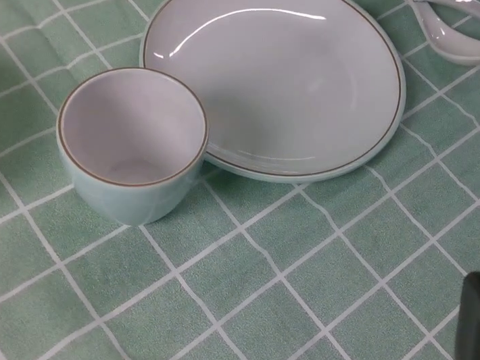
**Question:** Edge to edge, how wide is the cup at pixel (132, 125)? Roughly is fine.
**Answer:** around 7 cm

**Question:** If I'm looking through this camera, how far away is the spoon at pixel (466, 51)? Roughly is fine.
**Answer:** around 45 cm

